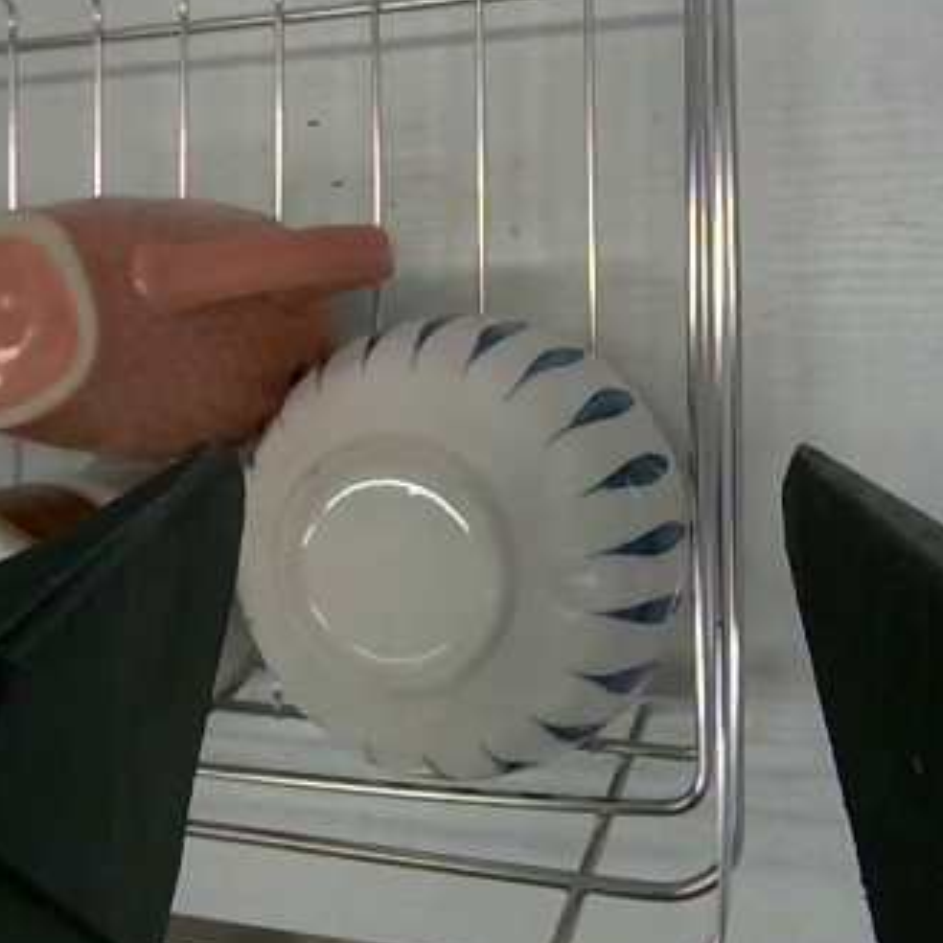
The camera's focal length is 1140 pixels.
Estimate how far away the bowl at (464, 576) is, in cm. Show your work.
Actual size: about 10.1 cm
Edge pixels: (464, 317), (464, 777)
Apparent size = 777 - 317 = 460 px
Depth = focal length * actual size / apparent size = 1140 * 10.1 / 460 = 25.0 cm
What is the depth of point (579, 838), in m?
0.31
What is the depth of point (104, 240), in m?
0.23
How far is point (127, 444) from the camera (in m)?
0.25
